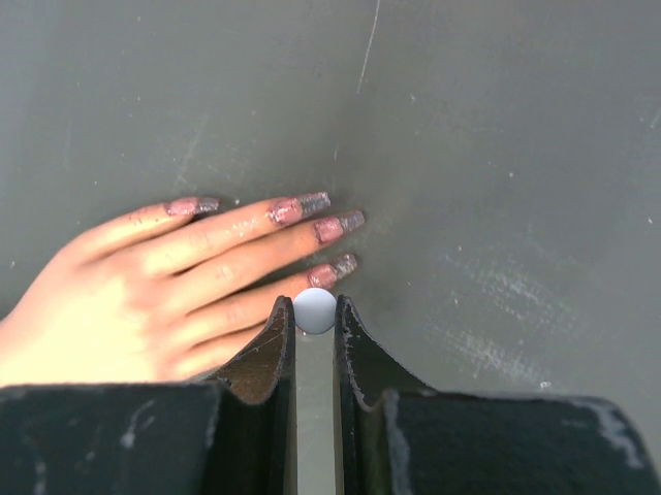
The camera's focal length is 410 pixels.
Can you tell how far the white-knobbed brush is from the camera? 132mm
Please report the distance between the lens and the nails. 168mm
Please work out how wide the white-knobbed brush is. 13mm
